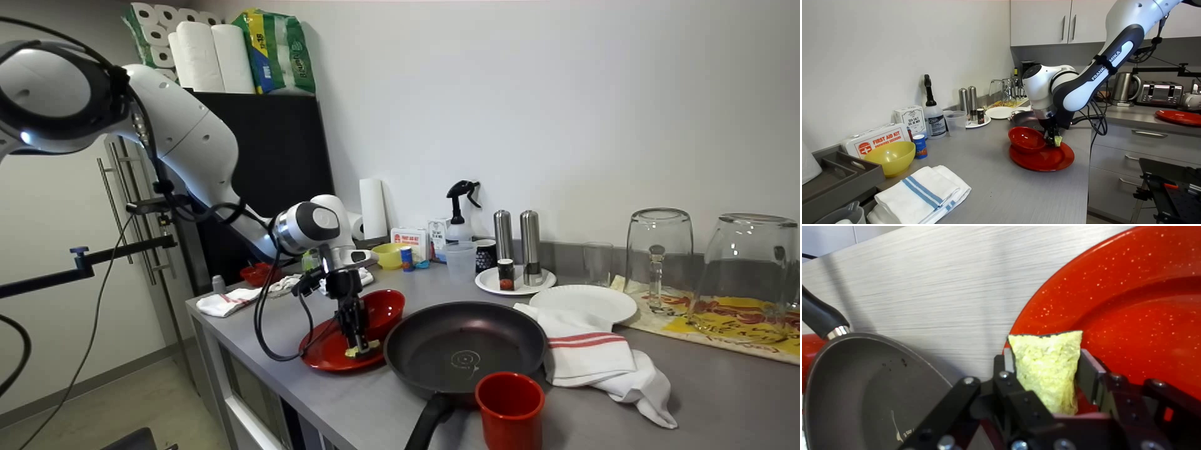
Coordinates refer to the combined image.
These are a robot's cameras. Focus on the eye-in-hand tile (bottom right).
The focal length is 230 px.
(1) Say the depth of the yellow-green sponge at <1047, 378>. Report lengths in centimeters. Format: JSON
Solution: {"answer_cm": 15.1}
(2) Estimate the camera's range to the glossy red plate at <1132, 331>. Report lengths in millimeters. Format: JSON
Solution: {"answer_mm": 156}
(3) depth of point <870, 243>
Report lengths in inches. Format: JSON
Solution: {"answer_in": 10.7}
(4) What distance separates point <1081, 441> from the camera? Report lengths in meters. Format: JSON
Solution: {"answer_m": 0.084}
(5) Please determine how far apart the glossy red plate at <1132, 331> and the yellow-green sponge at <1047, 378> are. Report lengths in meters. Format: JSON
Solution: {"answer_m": 0.067}
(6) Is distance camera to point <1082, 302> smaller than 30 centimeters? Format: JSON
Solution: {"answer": true}
